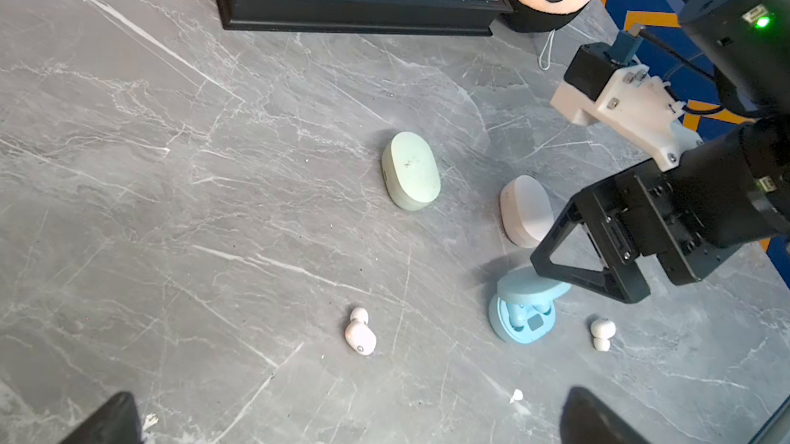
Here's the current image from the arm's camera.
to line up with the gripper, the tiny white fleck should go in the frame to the left.
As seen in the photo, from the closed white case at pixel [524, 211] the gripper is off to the left.
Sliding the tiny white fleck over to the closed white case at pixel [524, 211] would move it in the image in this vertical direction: up.
